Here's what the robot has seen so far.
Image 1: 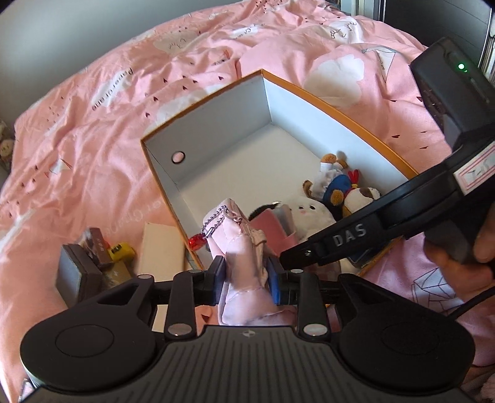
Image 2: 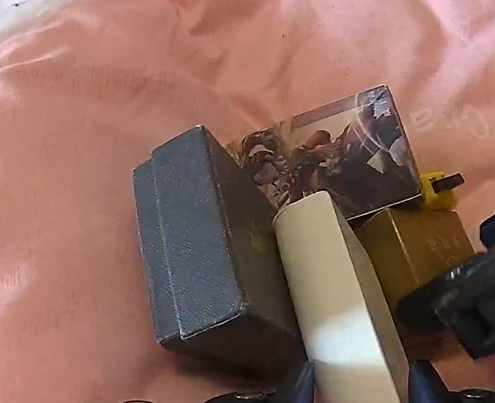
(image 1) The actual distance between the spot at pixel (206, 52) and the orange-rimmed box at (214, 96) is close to 41.4 centimetres.
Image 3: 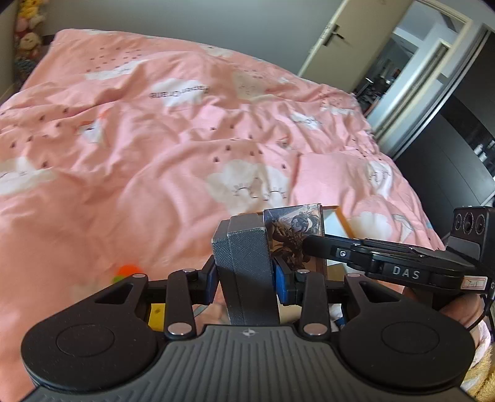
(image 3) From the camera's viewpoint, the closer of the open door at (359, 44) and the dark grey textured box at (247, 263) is the dark grey textured box.
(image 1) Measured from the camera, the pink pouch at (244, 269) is 13.1 centimetres away.
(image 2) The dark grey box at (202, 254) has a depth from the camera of 15.1 centimetres.
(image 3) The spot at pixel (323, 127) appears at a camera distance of 87.6 centimetres.
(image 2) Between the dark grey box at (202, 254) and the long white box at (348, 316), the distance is 4.7 centimetres.
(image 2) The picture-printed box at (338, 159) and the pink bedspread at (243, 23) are 15.8 centimetres apart.
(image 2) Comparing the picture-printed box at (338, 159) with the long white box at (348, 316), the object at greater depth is the picture-printed box.
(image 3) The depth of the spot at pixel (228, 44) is 155.6 centimetres.
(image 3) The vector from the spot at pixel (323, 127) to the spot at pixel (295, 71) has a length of 138.6 centimetres.
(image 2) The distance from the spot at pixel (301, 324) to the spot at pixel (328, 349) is 1.5 centimetres.
